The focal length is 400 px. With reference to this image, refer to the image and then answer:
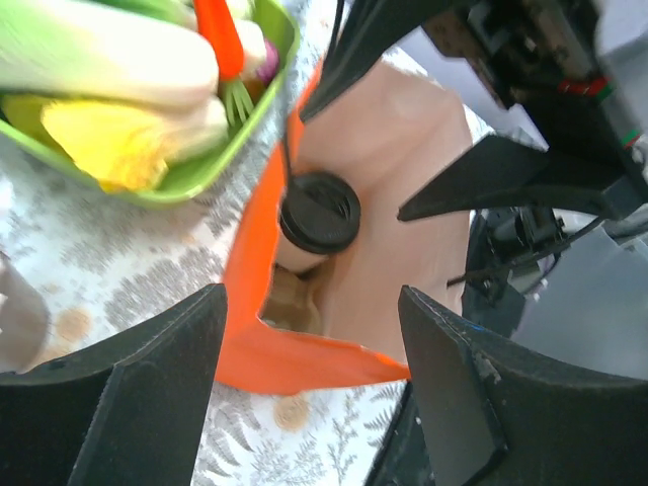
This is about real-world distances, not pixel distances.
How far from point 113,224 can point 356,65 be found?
1.146 feet

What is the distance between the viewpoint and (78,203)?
1.385 feet

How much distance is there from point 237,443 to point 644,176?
1.299ft

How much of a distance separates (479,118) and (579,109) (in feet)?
2.20

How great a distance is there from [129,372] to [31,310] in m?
0.33

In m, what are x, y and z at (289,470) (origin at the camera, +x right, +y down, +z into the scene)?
(-0.028, 0.234, 0.412)

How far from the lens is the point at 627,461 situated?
47 mm

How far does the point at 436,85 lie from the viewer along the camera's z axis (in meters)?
0.30

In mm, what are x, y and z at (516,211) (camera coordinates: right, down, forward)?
(309, -55, 607)

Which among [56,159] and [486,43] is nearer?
[486,43]

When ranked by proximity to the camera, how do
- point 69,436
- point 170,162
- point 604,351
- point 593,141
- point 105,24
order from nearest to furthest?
point 69,436 < point 593,141 < point 105,24 < point 170,162 < point 604,351

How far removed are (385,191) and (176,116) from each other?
223 mm

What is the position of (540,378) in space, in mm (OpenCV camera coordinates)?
(38, 22, 66)

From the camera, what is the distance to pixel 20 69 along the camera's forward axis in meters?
0.32

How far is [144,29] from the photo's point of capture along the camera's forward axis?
13.84 inches

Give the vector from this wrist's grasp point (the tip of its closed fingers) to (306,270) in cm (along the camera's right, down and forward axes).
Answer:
(-1.0, 0.9, 29.6)

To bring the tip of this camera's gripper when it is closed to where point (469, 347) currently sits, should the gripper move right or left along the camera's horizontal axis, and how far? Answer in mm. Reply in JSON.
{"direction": "right", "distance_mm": 35}

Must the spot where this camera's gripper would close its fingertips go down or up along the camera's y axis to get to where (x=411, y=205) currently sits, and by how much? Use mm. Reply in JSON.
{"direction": "up", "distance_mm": 44}

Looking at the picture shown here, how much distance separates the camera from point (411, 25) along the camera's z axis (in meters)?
0.15

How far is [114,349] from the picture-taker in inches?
3.34

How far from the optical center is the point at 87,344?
38.1cm

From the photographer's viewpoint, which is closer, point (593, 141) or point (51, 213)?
point (593, 141)

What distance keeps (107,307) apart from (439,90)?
1.205 feet

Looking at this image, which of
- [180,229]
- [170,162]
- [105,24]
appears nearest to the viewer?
[105,24]

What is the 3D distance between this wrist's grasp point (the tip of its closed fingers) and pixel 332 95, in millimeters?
105

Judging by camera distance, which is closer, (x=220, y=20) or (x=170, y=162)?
(x=220, y=20)

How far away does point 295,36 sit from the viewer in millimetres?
524
